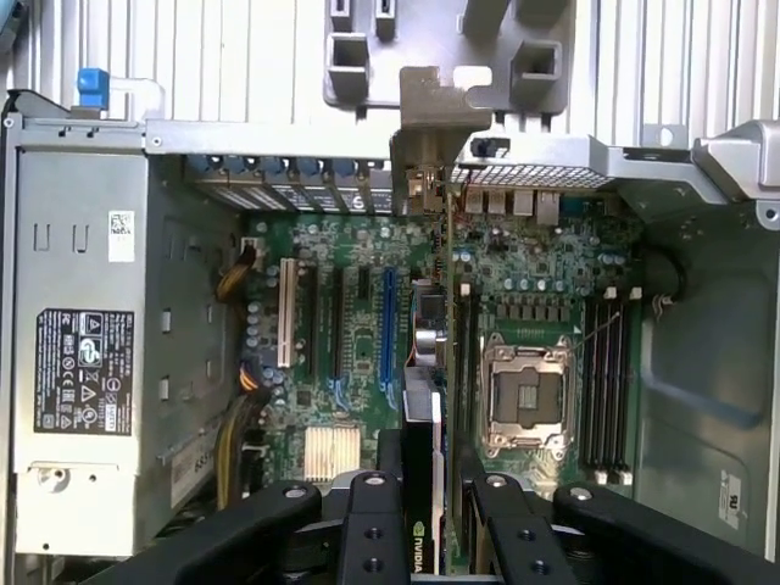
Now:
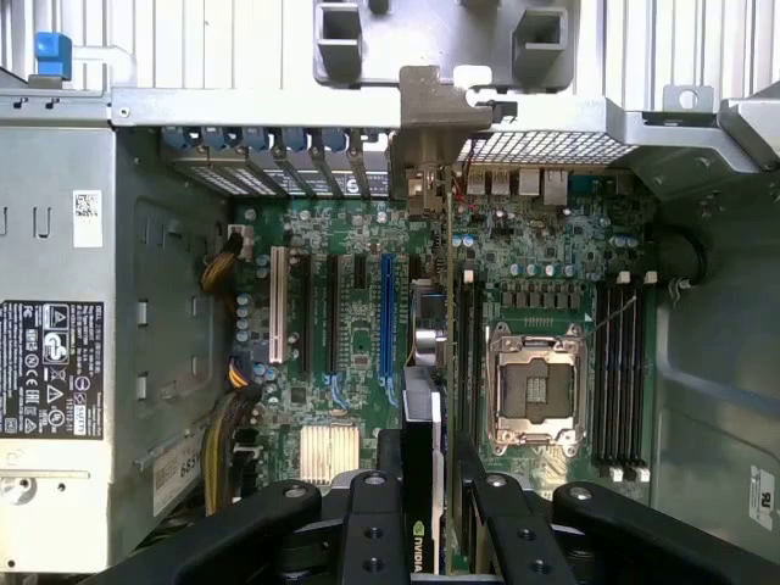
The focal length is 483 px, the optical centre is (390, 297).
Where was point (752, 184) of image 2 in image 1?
[724, 213]
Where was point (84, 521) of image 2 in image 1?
[112, 509]
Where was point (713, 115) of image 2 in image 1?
[687, 151]
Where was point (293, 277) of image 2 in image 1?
[300, 287]
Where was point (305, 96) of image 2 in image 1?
[317, 131]
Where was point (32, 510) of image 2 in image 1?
[65, 498]
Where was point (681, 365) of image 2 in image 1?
[663, 376]
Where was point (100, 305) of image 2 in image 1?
[131, 314]
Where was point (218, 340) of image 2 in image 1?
[230, 345]
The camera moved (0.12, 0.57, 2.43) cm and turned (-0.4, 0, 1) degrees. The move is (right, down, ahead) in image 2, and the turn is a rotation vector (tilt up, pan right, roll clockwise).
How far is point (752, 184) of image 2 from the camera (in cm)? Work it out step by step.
Same point in image 1: (724, 213)
Lens distortion: small
Without the rotation = (724, 213) rotated by (0.4, 0, -1) degrees = (723, 204)
Parallax in x = 723 − 752 = -29 px
Pixels from centre = 723 − 390 = 333 px
Depth = (focal length × move right − pixels from centre × move ahead) / parallax = (483 × 0.12 − 333 × 2.43) / (-29) = (57.96 − 809.19) / (-29) = -751.23 / (-29) = 25.9 cm
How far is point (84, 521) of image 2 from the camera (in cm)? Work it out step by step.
Same point in image 1: (112, 509)
Lens distortion: small
Without the rotation = (112, 509) rotated by (0.4, 0, -1) degrees = (117, 510)
Parallax in x = 117 − 84 = 33 px
Pixels from centre = 117 − 390 = -273 px
Depth = (focal length × move right − pixels from centre × move ahead) / parallax = (483 × 0.12 − (-273) × 2.43) / 33 = (57.96 − (-663.39)) / 33 = 721.35 / 33 = 21.9 cm
